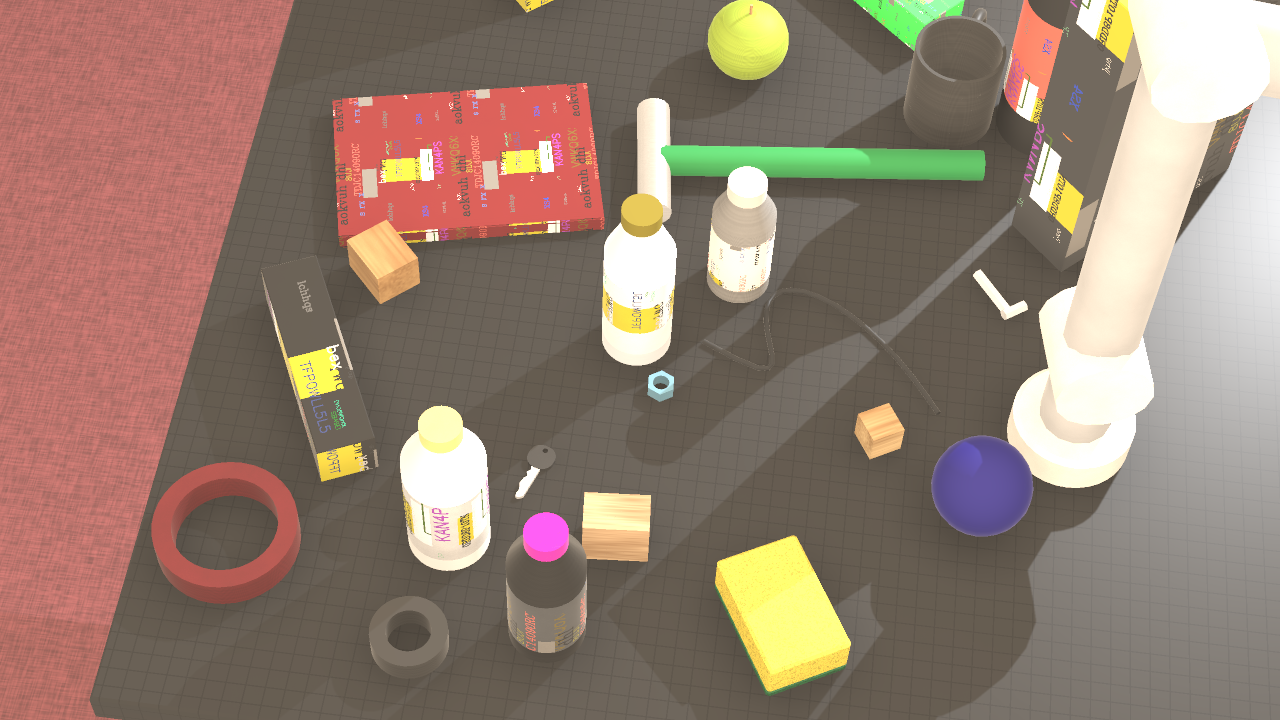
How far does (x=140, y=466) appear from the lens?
2686 millimetres

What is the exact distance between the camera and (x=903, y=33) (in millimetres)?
1906

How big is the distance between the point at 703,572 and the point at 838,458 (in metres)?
0.142

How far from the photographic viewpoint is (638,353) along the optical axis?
1.701 metres

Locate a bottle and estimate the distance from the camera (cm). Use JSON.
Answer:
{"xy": [638, 284], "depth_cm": 162.9}

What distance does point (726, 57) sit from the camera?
72.71 inches

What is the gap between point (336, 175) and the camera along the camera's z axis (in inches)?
70.68

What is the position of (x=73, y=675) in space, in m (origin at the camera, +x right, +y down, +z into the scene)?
(-0.639, 0.356, 2.527)

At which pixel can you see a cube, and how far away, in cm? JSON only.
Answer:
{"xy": [879, 431], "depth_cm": 165.6}

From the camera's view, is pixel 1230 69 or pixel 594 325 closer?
pixel 1230 69

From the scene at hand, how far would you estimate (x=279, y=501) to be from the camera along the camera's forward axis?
160.9 cm

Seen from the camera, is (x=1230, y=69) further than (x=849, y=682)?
No

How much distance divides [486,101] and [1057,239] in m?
0.477

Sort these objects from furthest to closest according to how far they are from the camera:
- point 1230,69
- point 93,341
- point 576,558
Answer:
point 93,341
point 576,558
point 1230,69

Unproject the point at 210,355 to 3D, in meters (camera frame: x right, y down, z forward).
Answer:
(-0.328, -0.003, 1.709)

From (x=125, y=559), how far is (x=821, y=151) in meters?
1.169

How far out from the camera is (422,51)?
6.209 feet

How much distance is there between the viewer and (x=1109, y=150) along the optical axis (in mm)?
1667

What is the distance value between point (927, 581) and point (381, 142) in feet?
1.878
